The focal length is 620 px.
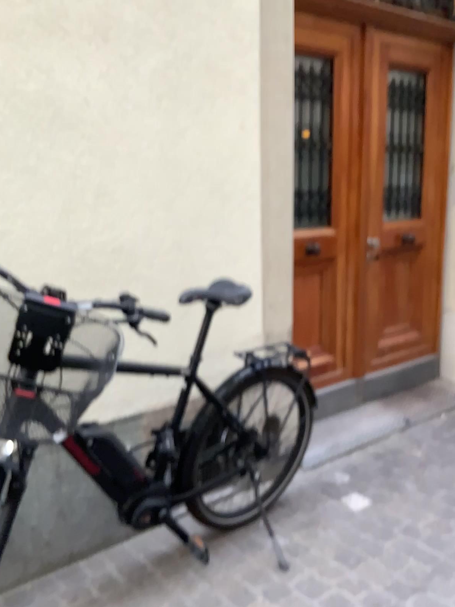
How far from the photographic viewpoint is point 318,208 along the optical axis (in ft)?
10.9

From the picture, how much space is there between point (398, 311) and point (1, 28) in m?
2.82

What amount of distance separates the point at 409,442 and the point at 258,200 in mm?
1551

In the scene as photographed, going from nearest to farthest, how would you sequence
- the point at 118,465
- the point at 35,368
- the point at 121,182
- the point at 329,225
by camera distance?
the point at 35,368
the point at 118,465
the point at 121,182
the point at 329,225

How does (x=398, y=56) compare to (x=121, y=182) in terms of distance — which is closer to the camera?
(x=121, y=182)

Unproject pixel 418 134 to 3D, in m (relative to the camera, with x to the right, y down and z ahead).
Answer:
(1.16, -1.03, 3.77)

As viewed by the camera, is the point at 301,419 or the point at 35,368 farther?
the point at 301,419

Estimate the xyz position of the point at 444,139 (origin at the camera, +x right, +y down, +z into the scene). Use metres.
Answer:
(1.35, -1.01, 3.85)

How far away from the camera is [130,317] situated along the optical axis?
6.18 feet

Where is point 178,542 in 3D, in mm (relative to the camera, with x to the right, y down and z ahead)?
(-188, 919, 2353)

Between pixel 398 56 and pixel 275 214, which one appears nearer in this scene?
pixel 275 214

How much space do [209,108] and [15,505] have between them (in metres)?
1.59

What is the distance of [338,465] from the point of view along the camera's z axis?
2982 mm

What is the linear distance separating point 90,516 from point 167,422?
1.66 feet

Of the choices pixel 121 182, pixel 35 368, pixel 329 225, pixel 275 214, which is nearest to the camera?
pixel 35 368

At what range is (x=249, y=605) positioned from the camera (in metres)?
2.02

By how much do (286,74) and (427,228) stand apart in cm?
172

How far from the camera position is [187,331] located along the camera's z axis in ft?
8.04

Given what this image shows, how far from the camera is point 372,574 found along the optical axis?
2.16 meters

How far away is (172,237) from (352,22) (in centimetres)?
170

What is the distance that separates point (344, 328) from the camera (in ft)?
11.7

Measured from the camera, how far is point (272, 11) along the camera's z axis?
2553 millimetres

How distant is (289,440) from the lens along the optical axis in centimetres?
275
